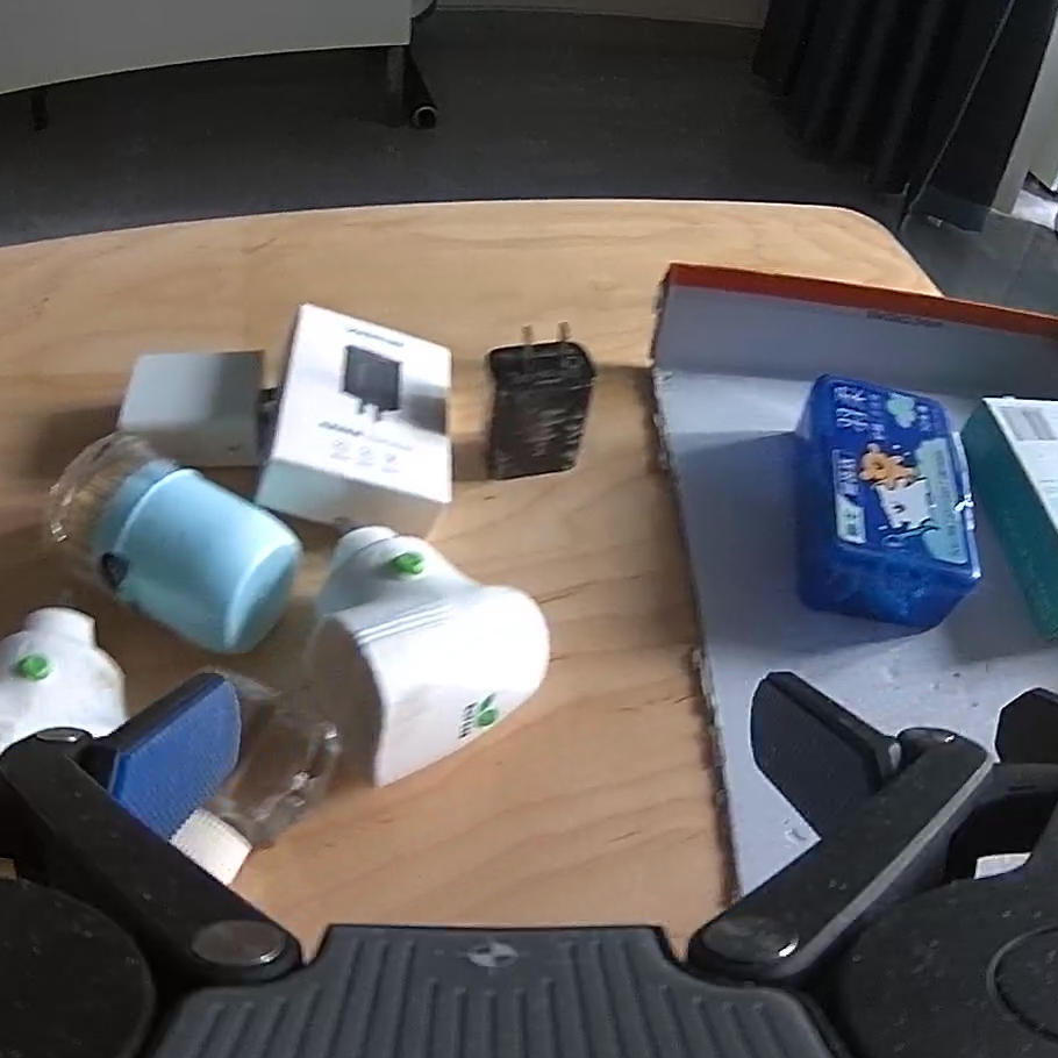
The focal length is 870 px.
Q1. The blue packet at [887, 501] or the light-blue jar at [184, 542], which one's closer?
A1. The light-blue jar is closer to the camera.

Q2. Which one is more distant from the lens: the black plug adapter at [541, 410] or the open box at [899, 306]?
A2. The open box is deeper.

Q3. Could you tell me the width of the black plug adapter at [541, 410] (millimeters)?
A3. Around 33 millimeters, I'd say.

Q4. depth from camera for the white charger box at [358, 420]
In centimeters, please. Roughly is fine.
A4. 28 centimeters from the camera.

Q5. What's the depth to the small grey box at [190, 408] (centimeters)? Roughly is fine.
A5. About 29 centimeters from the camera.

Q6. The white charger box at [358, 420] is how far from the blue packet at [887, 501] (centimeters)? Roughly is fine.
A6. It's about 18 centimeters.

